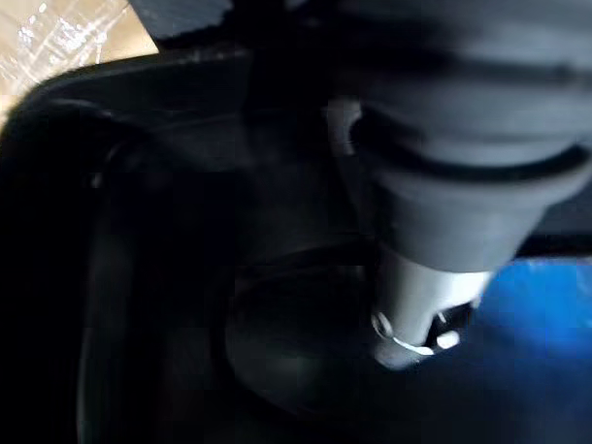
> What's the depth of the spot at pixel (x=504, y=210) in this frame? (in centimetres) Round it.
The camera is 6 centimetres from the spot at pixel (x=504, y=210).
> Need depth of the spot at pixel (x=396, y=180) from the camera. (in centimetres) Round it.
6 centimetres, roughly.
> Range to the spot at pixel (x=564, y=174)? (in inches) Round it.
2 inches, roughly.
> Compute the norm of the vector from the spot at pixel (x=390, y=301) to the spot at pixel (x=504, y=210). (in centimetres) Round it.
Roughly 5 centimetres in a straight line.
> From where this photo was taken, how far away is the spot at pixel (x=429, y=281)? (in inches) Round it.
Roughly 3 inches.
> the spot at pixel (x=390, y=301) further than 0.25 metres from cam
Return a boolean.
False
